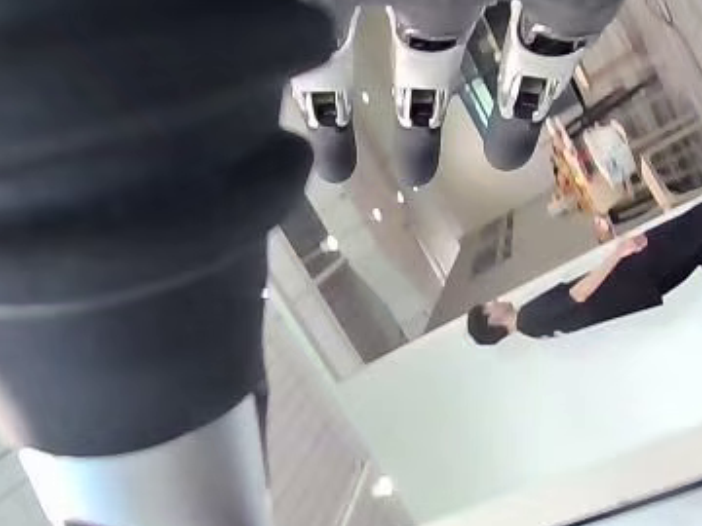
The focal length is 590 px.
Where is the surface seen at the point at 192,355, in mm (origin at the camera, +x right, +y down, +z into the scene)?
(-16, 10, 63)

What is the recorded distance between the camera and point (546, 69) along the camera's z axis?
0.477 ft

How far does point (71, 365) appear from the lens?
0.06 metres

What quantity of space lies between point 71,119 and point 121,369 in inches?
1.00

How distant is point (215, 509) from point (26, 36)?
0.05 m

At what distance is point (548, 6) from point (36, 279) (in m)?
0.07

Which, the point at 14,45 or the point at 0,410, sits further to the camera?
the point at 0,410

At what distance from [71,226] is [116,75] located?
0.55 inches

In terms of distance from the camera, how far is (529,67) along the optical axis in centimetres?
14.7

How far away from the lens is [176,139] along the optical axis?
53 mm

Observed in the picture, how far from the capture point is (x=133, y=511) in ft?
0.23

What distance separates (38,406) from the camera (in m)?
0.06

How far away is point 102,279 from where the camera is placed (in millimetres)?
55

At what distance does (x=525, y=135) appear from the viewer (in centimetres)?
17.5

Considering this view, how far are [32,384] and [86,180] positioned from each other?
0.02 metres

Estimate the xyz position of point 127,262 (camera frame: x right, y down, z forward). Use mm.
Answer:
(-20, 0, 55)

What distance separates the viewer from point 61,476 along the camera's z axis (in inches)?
2.66

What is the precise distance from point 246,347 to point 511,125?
13.0 centimetres

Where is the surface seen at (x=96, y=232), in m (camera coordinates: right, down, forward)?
(-0.022, -0.003, 0.053)
